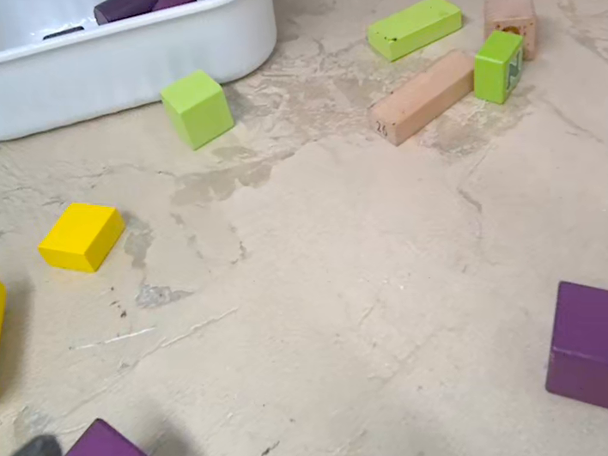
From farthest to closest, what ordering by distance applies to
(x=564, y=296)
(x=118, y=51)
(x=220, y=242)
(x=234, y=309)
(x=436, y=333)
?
(x=118, y=51) > (x=220, y=242) > (x=234, y=309) > (x=436, y=333) > (x=564, y=296)

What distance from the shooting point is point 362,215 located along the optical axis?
30.2 cm

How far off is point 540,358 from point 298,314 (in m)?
0.106

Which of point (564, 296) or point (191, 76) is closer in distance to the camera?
point (564, 296)

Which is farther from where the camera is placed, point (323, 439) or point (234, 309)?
point (234, 309)

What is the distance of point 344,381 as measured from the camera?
9.80 inches

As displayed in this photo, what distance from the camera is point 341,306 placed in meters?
0.271

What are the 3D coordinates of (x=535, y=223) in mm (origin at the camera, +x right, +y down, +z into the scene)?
(114, -3, 277)

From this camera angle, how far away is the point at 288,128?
0.361 meters

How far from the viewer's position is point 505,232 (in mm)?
277

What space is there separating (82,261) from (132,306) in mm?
38

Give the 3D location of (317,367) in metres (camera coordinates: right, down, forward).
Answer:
(0.007, 0.054, 0.255)

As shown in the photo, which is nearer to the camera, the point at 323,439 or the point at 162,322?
the point at 323,439

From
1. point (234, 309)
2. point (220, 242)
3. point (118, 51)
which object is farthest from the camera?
point (118, 51)

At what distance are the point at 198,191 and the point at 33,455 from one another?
0.811ft

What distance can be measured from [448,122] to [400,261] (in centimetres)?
10.0

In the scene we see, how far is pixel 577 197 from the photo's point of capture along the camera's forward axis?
280mm

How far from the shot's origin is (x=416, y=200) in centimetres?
30.1

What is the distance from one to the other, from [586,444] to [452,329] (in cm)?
6.4

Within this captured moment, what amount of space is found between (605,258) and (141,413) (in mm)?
213

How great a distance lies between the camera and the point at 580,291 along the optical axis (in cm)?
21.6

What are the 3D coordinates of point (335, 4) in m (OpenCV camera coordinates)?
(0.027, -0.168, 0.447)

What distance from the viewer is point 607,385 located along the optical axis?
0.207 metres
